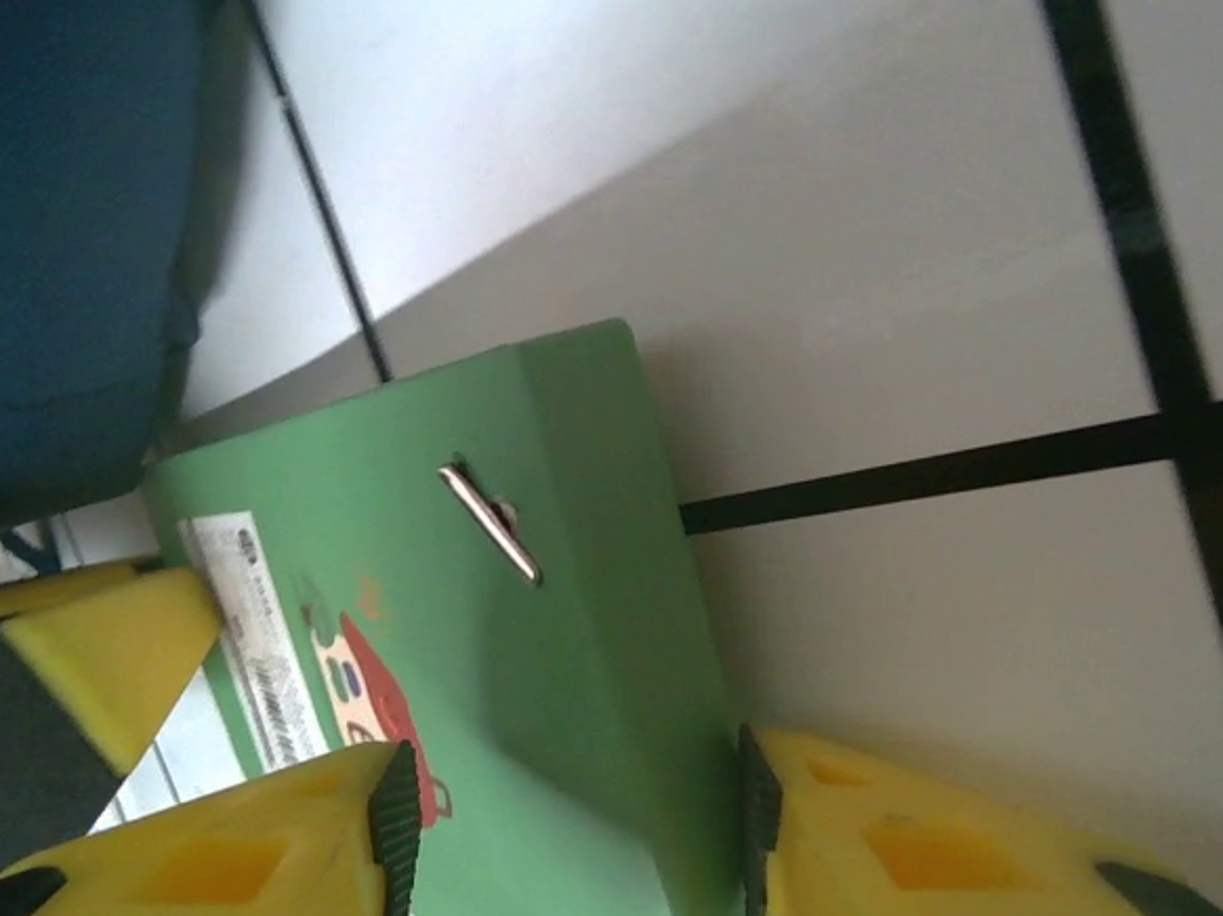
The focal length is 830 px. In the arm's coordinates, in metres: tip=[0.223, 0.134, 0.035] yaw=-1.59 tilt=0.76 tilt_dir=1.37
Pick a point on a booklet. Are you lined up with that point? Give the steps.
Booklet: at (406, 488)
Where the gripper would land if lowered straight down: (568, 781)
Offset right in the picture ~ -0.021 m
Offset up in the picture ~ 0.032 m
Picture right, in the arm's axes = (cos(yaw), sin(yaw)) = (cos(-1.59), sin(-1.59)) = (-0.019, -1.000)
Picture up, in the arm's axes = (-sin(yaw), cos(yaw)) = (1.000, -0.019)
Move = offset right * picture right + offset up * picture up = -0.021 * (-0.019, -1.000) + 0.032 * (1.000, -0.019) = (0.032, 0.020) m
Goal = tip + move = (0.223, 0.134) + (0.032, 0.020) = (0.255, 0.154) m
Length of the move = sqrt(0.032**2 + 0.020**2) = 0.038 m
Lined up (within 0.02 m)? 0.038 >= 0.02, so no
